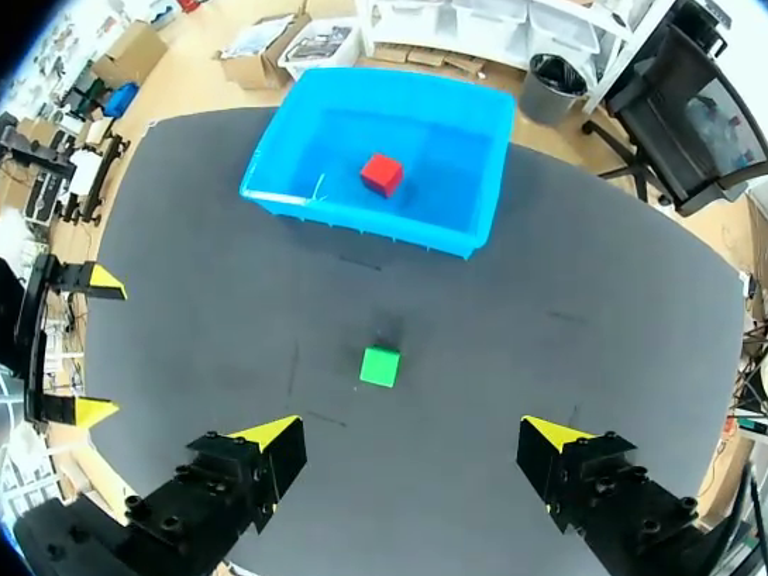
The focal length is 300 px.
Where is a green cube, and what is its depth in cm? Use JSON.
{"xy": [379, 361], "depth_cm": 25.2}
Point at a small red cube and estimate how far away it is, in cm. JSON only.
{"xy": [382, 172], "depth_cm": 25.3}
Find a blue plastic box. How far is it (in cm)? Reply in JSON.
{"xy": [438, 126], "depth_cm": 28.5}
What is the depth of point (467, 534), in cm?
27.4
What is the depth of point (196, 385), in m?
0.28
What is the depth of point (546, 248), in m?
0.28
